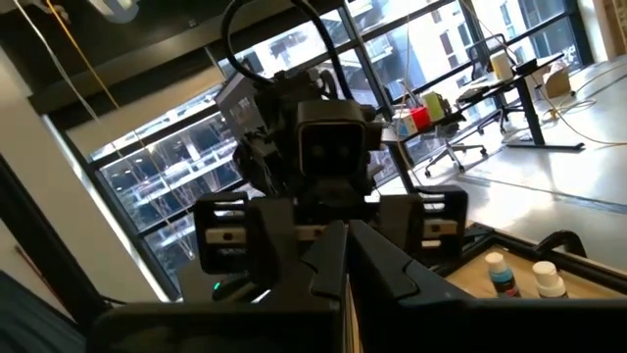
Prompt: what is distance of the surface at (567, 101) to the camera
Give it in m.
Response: 3.572 m.

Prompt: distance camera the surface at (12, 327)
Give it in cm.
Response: 216.8 cm.

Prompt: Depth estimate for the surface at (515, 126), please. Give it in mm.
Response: 3591 mm.

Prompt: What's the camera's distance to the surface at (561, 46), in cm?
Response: 418.5 cm.

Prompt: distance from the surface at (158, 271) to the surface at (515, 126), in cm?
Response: 427.0 cm.

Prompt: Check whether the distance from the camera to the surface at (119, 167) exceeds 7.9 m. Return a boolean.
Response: False

